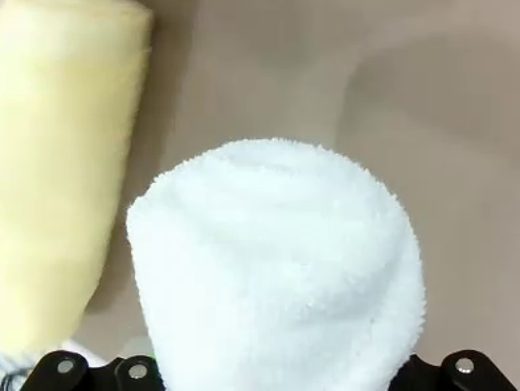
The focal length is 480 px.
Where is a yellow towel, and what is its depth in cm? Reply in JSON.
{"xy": [65, 39], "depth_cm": 19.3}
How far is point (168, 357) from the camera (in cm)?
9.2
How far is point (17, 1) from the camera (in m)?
0.188
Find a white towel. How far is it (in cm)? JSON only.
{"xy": [277, 257], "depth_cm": 8.9}
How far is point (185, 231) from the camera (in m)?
0.093
